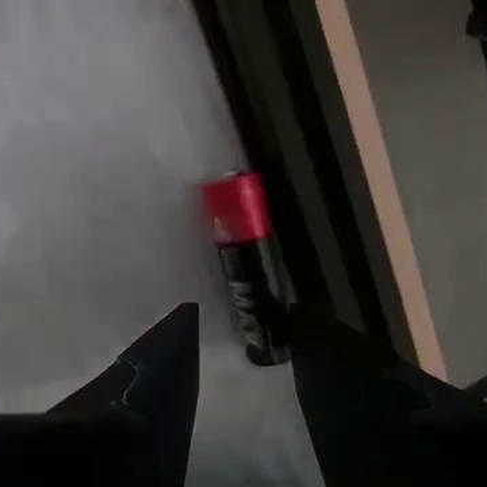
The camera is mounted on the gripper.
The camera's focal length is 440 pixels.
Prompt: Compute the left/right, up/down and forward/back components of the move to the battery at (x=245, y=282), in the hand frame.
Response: Travel 0.1cm right, 0.7cm up and 0.7cm forward.

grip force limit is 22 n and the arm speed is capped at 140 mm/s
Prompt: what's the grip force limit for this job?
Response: 22 n

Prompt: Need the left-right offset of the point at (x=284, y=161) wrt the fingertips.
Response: 1.1cm right or so.

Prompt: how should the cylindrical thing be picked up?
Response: grip it gently across its sides

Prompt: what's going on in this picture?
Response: a gripper with two dark fingers is reaching toward a red and black battery on a grey surface beside a dark edge.

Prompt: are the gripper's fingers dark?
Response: yes, both gripper fingers look black.

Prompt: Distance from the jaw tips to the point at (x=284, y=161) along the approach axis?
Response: Roughly 1.5cm.

